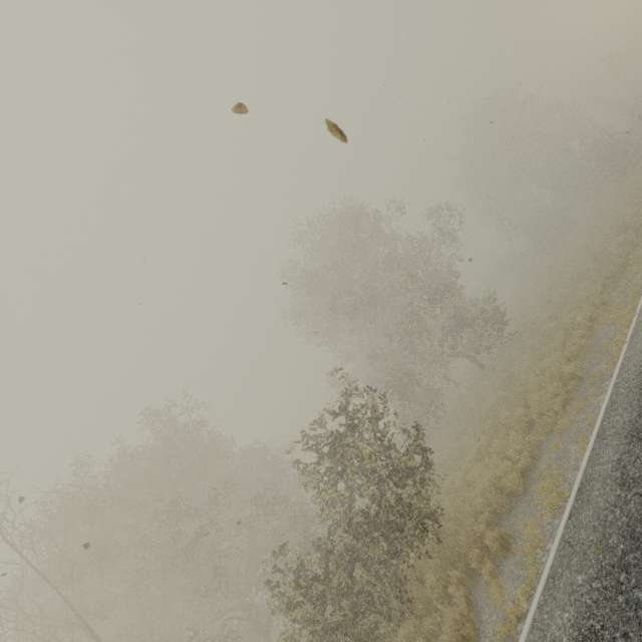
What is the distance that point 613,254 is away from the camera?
14.7 metres

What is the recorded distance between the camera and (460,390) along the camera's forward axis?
1131 inches

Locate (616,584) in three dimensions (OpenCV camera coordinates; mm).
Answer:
(3800, 3387, 4129)

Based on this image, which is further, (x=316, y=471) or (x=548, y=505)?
(x=316, y=471)

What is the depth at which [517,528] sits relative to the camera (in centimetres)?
739

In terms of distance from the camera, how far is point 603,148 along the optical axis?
1035 inches

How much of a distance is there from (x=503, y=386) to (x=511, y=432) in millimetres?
5673

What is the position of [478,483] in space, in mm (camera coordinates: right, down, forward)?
(4910, 5035, 9977)

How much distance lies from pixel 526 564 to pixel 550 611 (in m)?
1.63

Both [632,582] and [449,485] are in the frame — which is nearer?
[632,582]

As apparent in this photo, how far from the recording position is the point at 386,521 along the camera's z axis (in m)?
8.41

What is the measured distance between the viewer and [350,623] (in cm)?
905

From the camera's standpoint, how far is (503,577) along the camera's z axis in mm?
6660

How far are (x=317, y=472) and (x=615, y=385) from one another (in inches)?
335

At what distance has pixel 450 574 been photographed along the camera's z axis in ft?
25.4

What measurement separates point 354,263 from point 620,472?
60.0 feet

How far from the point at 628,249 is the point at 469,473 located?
37.5 feet

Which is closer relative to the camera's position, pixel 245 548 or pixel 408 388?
pixel 245 548

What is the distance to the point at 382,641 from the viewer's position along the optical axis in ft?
31.0

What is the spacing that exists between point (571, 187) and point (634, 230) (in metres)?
25.3

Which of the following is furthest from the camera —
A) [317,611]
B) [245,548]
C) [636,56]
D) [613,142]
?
[636,56]

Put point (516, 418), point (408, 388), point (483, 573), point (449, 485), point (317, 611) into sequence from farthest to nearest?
point (408, 388), point (449, 485), point (516, 418), point (317, 611), point (483, 573)
